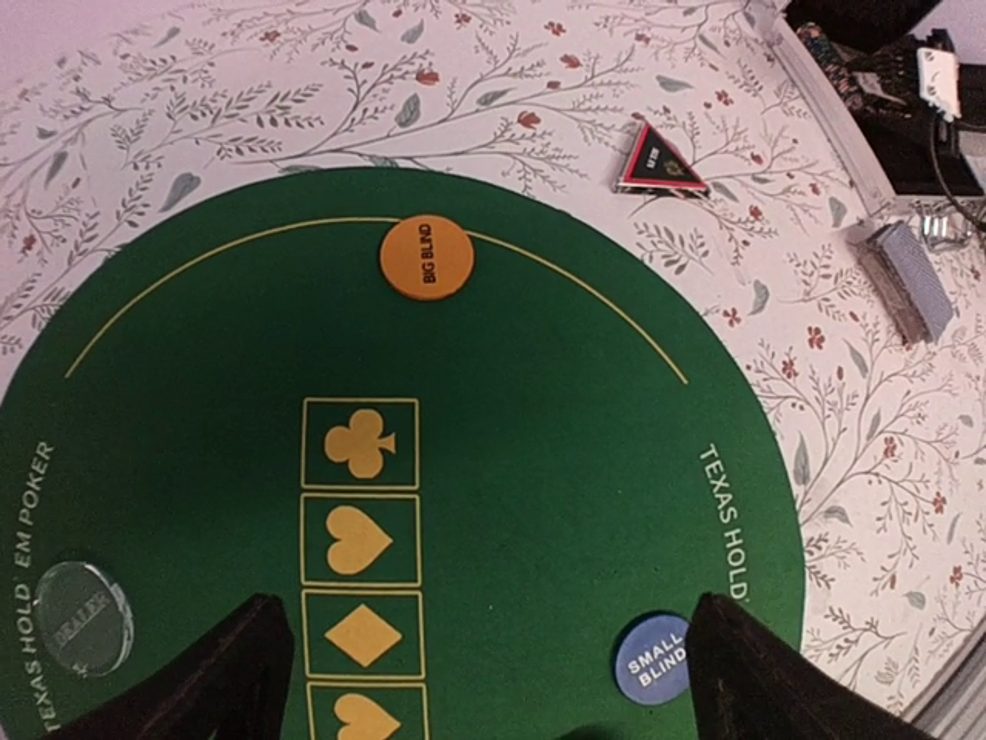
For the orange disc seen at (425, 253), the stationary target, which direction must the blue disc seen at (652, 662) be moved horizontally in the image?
left
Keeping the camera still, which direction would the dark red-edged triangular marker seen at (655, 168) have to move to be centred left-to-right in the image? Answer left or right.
left
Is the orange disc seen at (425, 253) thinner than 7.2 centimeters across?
yes
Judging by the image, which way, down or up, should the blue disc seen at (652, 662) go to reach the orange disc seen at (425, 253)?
up
